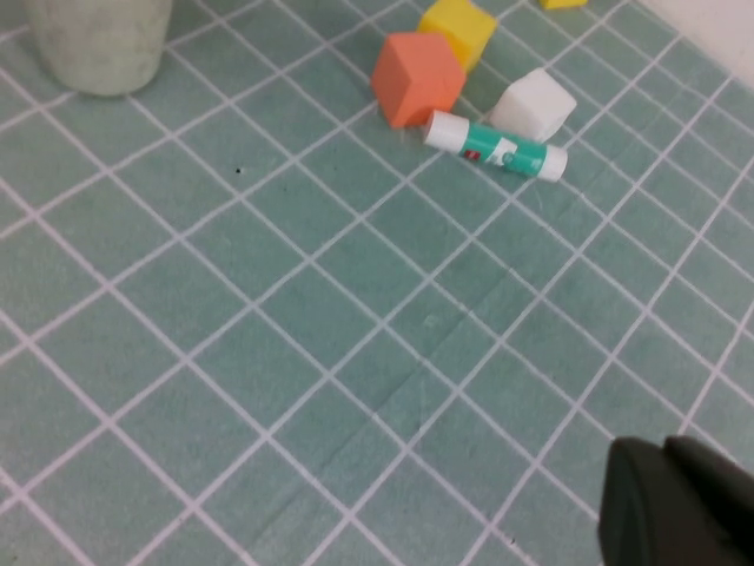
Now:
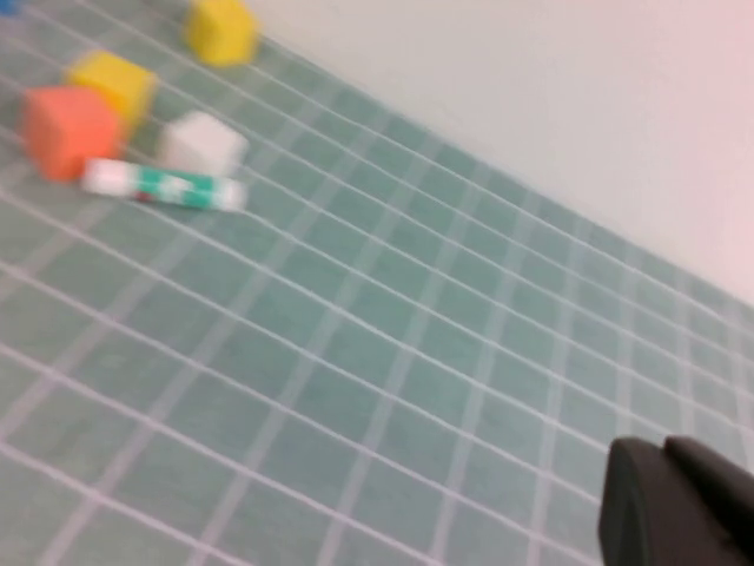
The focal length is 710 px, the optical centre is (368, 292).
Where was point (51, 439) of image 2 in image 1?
[375, 388]
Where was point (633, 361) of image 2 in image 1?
out of view
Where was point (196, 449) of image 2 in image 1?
[494, 429]
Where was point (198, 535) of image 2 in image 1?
[490, 515]
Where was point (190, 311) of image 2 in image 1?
[502, 286]
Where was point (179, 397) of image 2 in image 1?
[484, 373]
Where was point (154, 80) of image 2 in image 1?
[495, 26]
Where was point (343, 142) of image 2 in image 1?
[678, 114]
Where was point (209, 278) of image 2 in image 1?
[523, 253]
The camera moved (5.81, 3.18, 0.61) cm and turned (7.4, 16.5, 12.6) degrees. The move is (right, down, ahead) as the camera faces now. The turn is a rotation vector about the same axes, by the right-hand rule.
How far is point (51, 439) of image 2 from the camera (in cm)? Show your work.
Same point in image 1: (375, 388)
Lens distortion: small
Corrected for the turn = (375, 388) rotated by (-7.4, -16.5, -12.6) degrees = (197, 508)
Shift in x = 197 - 51 = 146 px
Pixels from centre = 197 - 368 = -171 px
Depth = (focal length * move right - pixels from centre * move ahead) / shift = (710 * 5.81 - (-171) * 0.61) / 146 = (4125.1 - (-104.31)) / 146 = 4229.41 / 146 = 29.0 cm
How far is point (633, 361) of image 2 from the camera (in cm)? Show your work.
Same point in image 1: out of view, so can't triangulate
Depth ≈ 49.8 cm
